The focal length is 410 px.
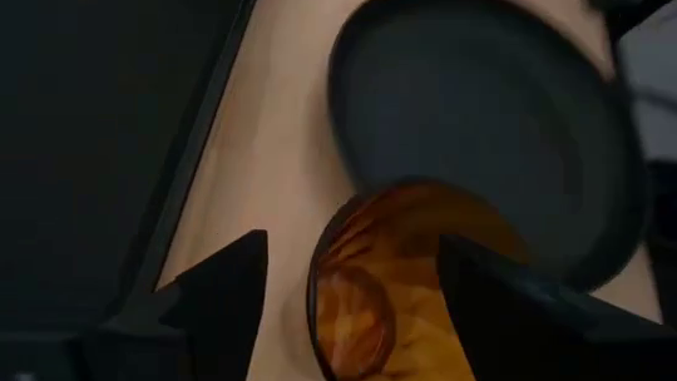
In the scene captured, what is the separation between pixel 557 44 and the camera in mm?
360

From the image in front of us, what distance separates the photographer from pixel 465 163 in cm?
30.0

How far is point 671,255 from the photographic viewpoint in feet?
1.056

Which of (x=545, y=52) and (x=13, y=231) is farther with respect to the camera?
(x=545, y=52)

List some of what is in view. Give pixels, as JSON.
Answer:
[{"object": "cup", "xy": [400, 242]}]

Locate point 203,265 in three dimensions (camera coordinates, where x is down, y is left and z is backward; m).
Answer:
(0.015, 0.027, -0.081)

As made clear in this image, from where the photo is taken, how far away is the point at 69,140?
0.221 m

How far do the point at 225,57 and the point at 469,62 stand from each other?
0.201 m

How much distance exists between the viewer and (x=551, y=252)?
0.947 feet

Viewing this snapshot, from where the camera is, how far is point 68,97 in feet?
0.752

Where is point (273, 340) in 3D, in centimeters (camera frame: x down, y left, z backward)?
(8.1, 3.5, -22.0)

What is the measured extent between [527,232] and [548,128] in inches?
4.02

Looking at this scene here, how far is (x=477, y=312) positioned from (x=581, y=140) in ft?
1.022

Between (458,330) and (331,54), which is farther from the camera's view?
(331,54)

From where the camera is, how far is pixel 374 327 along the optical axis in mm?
226

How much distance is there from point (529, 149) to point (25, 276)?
0.341 metres

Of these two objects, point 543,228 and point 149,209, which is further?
point 543,228

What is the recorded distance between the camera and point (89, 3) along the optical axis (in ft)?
0.832
